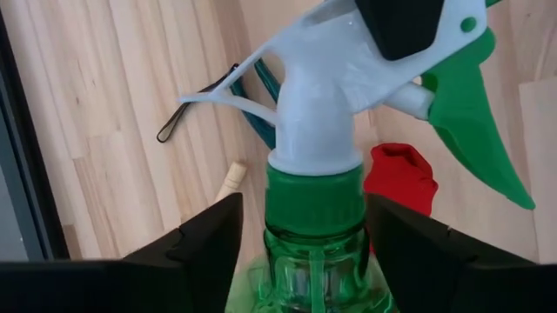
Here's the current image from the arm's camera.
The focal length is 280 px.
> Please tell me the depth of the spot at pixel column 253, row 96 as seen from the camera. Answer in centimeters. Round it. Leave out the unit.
30
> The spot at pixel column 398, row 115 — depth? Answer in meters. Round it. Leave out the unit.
0.29
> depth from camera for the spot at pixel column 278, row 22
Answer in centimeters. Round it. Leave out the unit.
29
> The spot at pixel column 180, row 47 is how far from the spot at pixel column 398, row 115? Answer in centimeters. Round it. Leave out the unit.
24
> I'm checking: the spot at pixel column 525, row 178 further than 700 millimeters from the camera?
No
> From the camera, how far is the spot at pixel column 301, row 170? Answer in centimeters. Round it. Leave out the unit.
8
